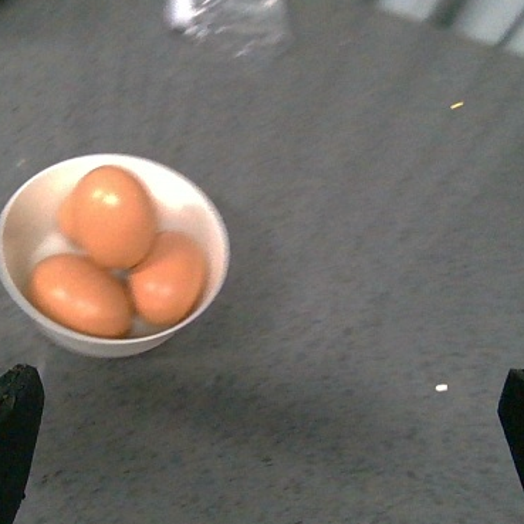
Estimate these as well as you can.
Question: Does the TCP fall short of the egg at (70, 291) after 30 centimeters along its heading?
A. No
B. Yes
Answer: A.

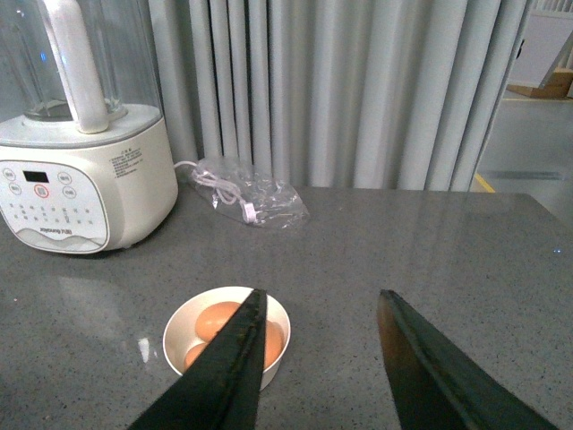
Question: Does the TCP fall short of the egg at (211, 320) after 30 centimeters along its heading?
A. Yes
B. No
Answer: B.

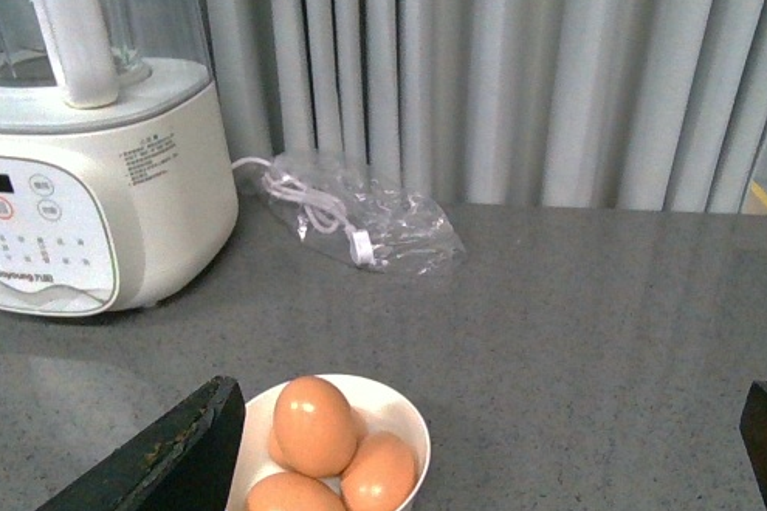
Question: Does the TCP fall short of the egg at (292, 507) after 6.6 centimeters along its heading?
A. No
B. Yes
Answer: B.

